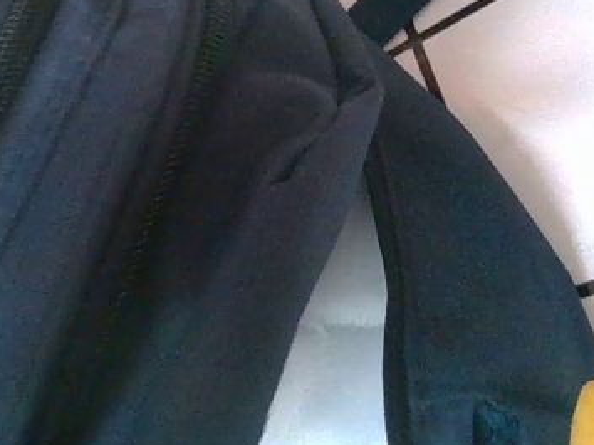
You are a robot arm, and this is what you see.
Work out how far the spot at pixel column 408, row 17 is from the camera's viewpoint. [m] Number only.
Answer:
0.240
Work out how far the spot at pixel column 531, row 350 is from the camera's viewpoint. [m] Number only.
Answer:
0.175
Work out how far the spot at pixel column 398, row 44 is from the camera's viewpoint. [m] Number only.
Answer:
0.242
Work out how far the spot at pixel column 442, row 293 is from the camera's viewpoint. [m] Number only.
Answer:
0.176
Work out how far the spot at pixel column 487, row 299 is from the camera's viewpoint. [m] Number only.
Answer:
0.178
